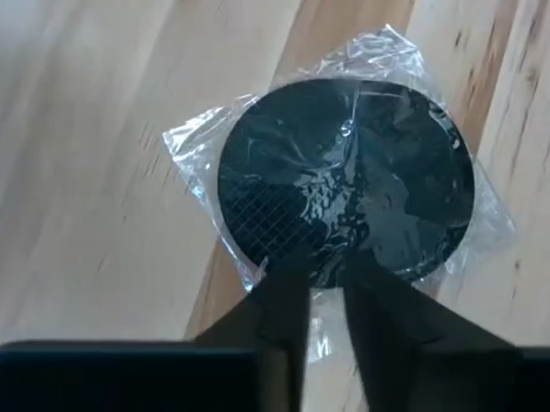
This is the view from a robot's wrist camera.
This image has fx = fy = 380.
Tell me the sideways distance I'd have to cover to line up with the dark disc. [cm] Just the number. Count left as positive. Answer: -1.0
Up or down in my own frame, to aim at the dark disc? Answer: up
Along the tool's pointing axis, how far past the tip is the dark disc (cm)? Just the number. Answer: 3.7
